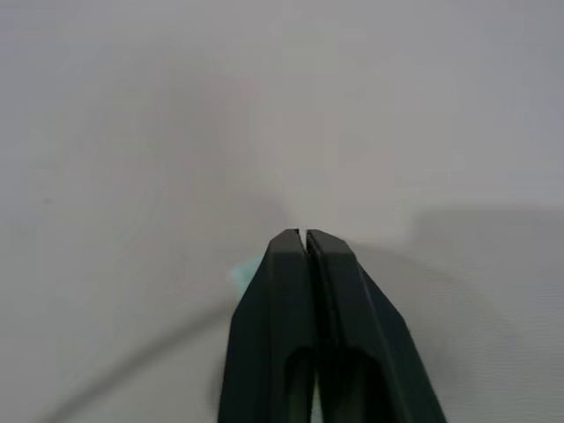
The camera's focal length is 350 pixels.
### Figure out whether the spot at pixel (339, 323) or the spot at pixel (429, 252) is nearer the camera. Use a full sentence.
Between the spot at pixel (429, 252) and the spot at pixel (339, 323), the one that comes first in depth is the spot at pixel (339, 323).

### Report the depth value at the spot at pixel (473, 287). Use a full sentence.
Looking through the camera, the spot at pixel (473, 287) is about 9.5cm away.

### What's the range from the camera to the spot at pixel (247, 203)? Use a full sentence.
The spot at pixel (247, 203) has a depth from the camera of 11.4cm.

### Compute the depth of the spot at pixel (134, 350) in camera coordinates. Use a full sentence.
From where the picture was taken, the spot at pixel (134, 350) is about 9.6cm away.

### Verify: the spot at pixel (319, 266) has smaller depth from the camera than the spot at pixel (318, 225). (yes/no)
yes

